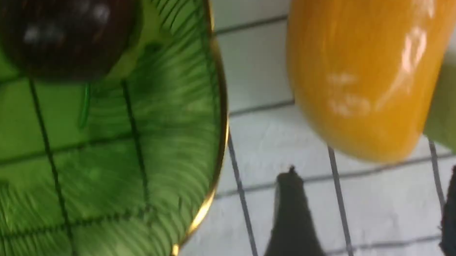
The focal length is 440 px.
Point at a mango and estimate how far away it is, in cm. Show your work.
Location: (378, 33)
Endpoints: (290, 14), (448, 44)
Span in the image = √((448 − 290)² + (44 − 14)²) = 161 px
True span ≈ 6.3 cm
Depth = focal length × true span / span in the image = 440 × 6.3 / 161 = 17.2 cm
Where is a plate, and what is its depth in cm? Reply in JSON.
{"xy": [222, 126], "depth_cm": 19.3}
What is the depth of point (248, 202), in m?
0.24
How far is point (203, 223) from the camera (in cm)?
24.4
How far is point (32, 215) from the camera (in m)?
0.25
